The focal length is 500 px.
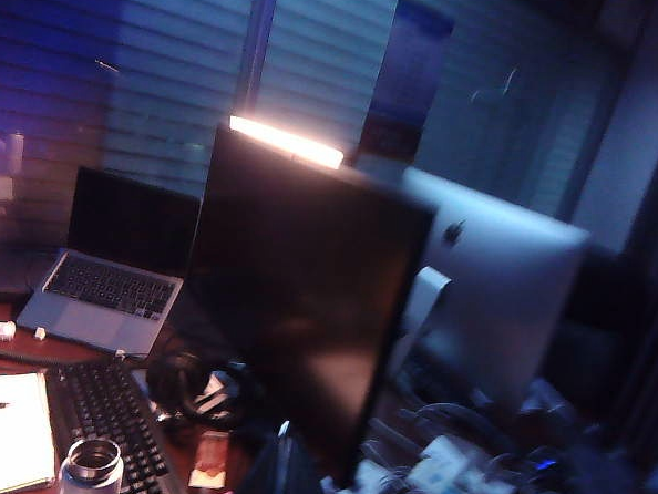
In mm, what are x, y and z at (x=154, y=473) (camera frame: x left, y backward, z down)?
(272, -792, 354)

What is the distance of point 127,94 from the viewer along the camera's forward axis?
136.2 cm

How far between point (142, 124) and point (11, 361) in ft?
2.293

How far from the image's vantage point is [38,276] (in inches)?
52.20

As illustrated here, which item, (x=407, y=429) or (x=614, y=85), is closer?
(x=407, y=429)

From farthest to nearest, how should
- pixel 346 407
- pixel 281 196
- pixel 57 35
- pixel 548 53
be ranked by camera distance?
pixel 548 53, pixel 57 35, pixel 281 196, pixel 346 407

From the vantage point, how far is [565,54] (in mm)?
2189

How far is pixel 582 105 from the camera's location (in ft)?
7.818

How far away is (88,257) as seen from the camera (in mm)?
1275

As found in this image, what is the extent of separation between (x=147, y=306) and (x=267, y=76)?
75.9cm

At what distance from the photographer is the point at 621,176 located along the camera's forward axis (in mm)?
2467

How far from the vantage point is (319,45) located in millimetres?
1561

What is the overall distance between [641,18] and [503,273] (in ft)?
6.569

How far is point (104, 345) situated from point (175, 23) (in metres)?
0.853

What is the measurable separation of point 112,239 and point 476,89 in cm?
146.1

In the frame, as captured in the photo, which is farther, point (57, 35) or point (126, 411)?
point (57, 35)

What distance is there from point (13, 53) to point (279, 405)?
3.447ft

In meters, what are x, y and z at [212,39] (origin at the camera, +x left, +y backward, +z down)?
(0.327, -1.420, -0.582)

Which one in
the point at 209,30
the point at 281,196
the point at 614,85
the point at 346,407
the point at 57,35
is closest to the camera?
the point at 346,407

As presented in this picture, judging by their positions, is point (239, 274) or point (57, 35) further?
point (57, 35)

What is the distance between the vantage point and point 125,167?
142.6cm

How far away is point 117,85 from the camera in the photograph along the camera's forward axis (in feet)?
4.408

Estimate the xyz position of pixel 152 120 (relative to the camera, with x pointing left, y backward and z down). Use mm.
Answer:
(493, -1416, -354)
